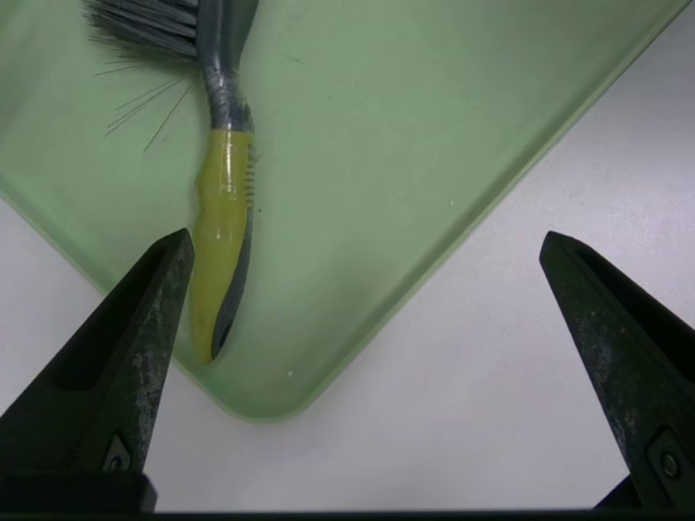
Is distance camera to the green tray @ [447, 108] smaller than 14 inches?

yes

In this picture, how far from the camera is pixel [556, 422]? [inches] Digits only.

9.4

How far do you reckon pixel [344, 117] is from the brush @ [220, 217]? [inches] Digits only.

3.2

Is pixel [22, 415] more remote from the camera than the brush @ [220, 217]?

no

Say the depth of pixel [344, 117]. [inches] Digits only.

9.4

